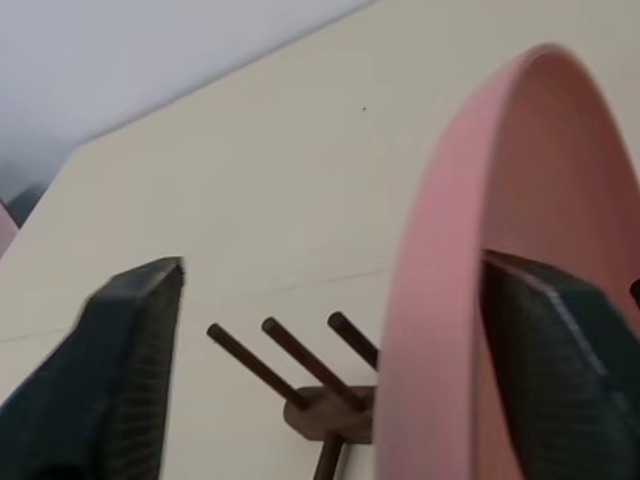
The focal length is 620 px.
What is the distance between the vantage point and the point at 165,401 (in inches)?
3.29

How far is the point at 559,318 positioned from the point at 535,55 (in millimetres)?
82

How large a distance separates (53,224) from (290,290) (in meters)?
0.486

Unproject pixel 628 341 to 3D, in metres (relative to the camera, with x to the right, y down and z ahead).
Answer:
(0.034, 0.011, 0.073)

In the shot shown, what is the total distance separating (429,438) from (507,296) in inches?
0.86

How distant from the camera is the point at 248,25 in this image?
27.19 inches

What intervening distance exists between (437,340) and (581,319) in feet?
0.068

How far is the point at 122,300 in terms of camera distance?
0.078 meters

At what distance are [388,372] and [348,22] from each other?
0.568m

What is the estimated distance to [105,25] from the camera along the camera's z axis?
0.740m

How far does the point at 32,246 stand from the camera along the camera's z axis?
76.7 centimetres

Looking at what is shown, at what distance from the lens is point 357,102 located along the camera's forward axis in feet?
1.653

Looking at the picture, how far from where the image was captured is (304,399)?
12.24 inches

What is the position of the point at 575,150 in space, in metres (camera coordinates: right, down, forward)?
(0.071, -0.025, 0.177)

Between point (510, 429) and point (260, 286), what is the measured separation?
347 millimetres

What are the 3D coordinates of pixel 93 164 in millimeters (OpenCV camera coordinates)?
(-308, -102, 815)

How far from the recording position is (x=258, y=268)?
0.444m

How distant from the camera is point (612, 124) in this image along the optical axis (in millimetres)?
180
